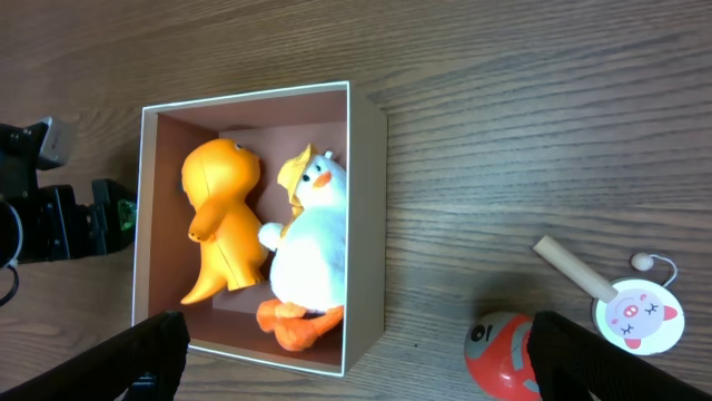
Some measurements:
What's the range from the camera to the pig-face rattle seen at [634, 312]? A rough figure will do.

24 cm

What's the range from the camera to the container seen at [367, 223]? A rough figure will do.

27 cm

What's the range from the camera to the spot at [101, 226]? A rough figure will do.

32 cm

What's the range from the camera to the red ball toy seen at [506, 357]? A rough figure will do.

22 cm

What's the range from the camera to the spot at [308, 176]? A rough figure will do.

29 cm

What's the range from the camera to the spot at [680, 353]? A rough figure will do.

24 cm

